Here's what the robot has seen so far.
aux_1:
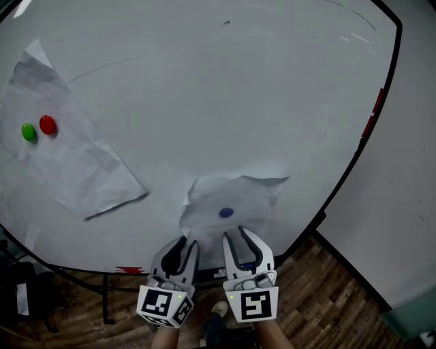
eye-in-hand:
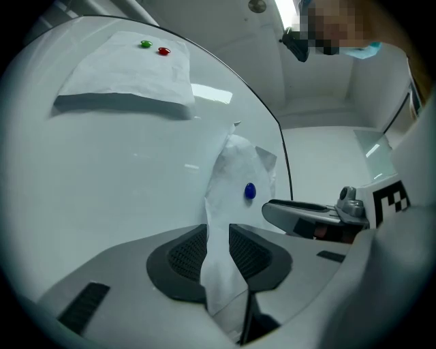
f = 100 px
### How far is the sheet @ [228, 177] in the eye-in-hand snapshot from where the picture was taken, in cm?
15.9 centimetres

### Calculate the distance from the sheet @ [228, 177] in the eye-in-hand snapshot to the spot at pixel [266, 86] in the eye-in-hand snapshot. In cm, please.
230.0 centimetres

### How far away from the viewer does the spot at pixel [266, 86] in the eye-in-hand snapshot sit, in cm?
149.2 centimetres

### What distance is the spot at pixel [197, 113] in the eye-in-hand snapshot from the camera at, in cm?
15.2 centimetres

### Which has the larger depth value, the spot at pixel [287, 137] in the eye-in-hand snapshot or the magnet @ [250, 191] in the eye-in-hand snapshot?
the spot at pixel [287, 137] in the eye-in-hand snapshot

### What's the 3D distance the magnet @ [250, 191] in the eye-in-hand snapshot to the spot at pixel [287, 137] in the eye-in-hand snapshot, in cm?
173.5 centimetres

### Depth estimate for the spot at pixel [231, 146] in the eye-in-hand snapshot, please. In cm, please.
18.0 centimetres

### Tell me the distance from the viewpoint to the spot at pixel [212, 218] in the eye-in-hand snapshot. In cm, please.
12.5 centimetres

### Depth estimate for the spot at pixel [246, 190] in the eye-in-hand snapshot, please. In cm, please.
17.8 centimetres

